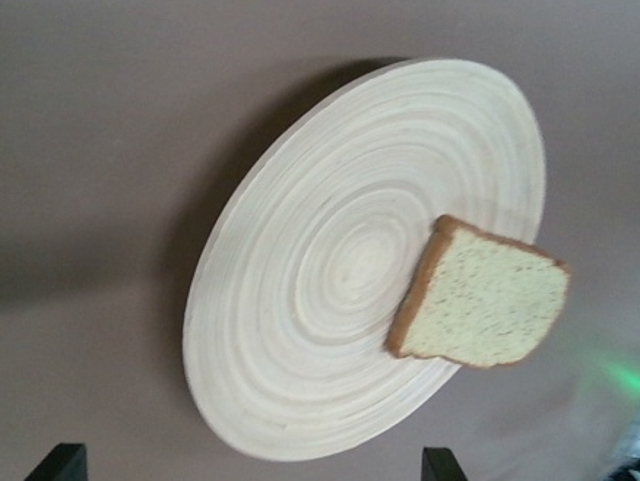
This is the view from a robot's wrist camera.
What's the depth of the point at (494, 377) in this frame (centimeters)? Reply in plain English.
The camera is separated from the point at (494, 377) by 62.4 centimeters.
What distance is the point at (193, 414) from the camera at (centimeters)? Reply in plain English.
Looking through the camera, the point at (193, 414) is about 38.0 centimeters away.
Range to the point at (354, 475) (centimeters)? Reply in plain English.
In this image, the depth of the point at (354, 475) is roughly 54.1 centimeters.
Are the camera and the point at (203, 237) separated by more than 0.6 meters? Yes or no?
no
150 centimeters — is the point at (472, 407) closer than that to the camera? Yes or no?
yes
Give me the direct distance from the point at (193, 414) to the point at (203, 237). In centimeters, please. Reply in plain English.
A straight line from the point at (193, 414) to the point at (203, 237) would be 13.4 centimeters long.
